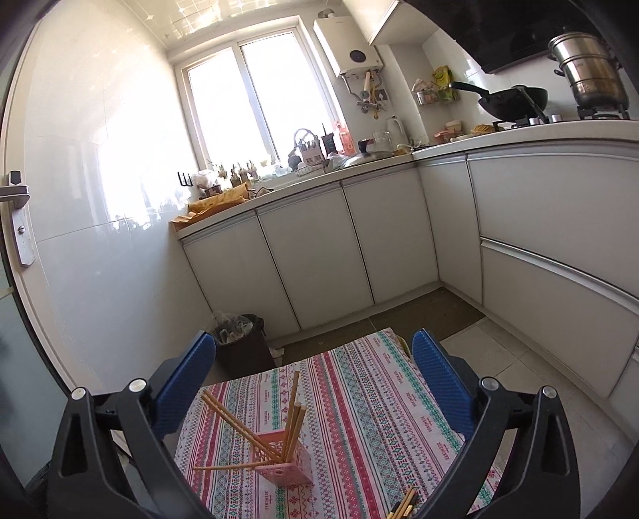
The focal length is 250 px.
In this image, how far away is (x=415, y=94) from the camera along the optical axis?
1.151 m

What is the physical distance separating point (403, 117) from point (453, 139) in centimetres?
42.9

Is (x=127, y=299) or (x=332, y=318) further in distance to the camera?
(x=332, y=318)

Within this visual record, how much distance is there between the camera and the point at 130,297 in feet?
1.985

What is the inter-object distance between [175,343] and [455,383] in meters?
0.921

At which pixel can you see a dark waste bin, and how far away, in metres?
(244, 343), 0.948 metres

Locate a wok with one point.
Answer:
(511, 100)

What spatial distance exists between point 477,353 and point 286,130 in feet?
5.807

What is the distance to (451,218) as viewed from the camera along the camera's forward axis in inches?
37.56

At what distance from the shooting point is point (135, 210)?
73.4cm

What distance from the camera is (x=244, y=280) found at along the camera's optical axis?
114.4 centimetres

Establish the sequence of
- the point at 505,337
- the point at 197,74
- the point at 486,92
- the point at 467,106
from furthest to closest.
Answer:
1. the point at 197,74
2. the point at 467,106
3. the point at 505,337
4. the point at 486,92

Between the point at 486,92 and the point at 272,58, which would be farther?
the point at 272,58

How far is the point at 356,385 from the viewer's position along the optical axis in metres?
0.506

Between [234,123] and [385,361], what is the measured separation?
5.908 feet

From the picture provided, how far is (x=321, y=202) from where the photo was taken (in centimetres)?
108.3

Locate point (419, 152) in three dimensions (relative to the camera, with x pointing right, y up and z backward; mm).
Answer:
(480, 516, -976)

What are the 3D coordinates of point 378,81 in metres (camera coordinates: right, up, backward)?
(0.446, 1.298, -1.347)

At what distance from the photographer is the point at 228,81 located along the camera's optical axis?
1441 millimetres
